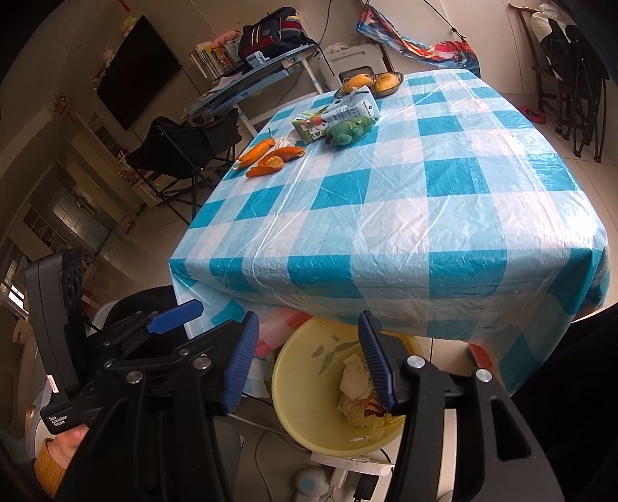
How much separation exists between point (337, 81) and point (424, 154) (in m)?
1.236

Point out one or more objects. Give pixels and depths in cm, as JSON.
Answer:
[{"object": "dark bowl", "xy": [374, 88], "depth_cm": 34.1}]

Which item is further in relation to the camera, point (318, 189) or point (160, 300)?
point (160, 300)

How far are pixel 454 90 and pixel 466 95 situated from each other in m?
0.036

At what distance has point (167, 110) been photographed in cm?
160.6

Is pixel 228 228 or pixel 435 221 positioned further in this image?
pixel 228 228

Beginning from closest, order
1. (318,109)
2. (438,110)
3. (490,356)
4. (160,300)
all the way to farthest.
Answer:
1. (490,356)
2. (438,110)
3. (160,300)
4. (318,109)

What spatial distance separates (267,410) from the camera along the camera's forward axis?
1.581 ft

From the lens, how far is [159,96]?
147.0 cm

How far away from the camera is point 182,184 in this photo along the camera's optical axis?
1.794 m

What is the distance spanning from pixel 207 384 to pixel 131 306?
302mm

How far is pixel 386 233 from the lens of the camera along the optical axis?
0.549ft

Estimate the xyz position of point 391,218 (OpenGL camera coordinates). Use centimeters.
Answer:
(6.3, 3.1, -17.3)

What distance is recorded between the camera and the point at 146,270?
61.84 inches

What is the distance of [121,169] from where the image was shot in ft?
6.769

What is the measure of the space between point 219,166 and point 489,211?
164.3 cm

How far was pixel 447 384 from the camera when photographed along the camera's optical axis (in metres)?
0.065

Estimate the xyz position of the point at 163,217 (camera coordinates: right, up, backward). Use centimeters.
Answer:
(-143.1, 41.3, -201.3)
